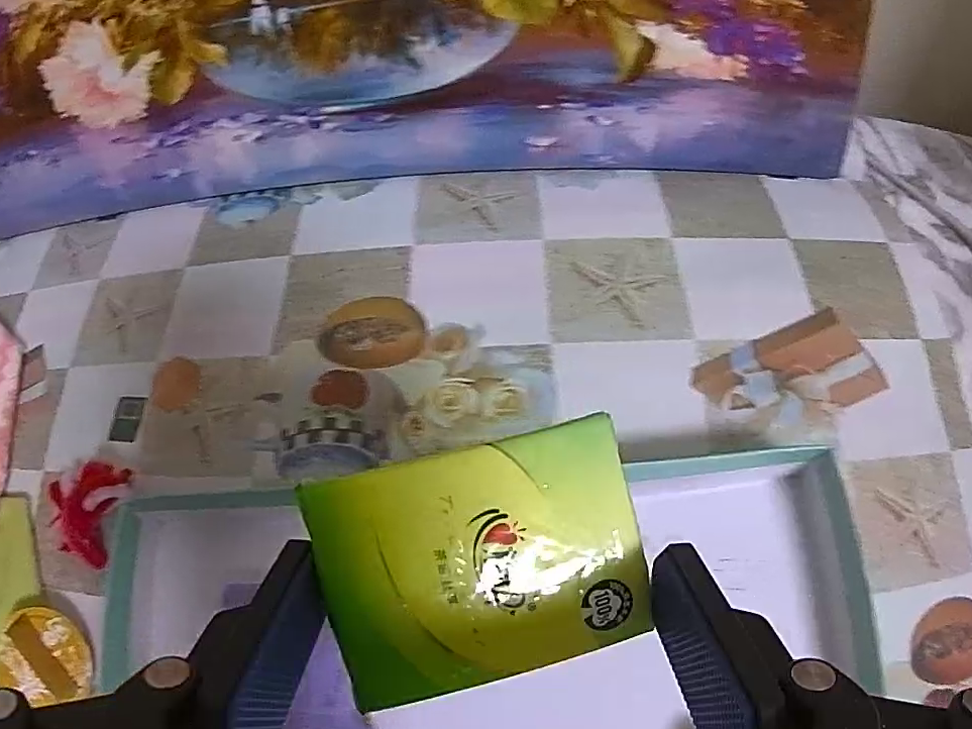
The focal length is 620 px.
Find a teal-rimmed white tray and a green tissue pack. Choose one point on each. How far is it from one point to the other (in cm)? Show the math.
Teal-rimmed white tray: pixel (826, 474), depth ≈ 21.9 cm
Green tissue pack: pixel (482, 585), depth ≈ 10.6 cm
Offset in the image plane ≈ 13.8 cm
Depth offset = 21.9 - 10.6 = 11.3 cm
Total distance = √(offset in the image plane² + depth offset²) = √(13.8² + 11.3²) = 17.8 cm
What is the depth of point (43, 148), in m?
0.309
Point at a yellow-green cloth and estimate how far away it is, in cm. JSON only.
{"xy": [3, 575], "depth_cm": 23.1}
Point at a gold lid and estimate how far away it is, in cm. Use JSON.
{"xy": [43, 650], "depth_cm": 20.5}
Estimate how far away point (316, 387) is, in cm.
27.8
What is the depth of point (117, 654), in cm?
20.1
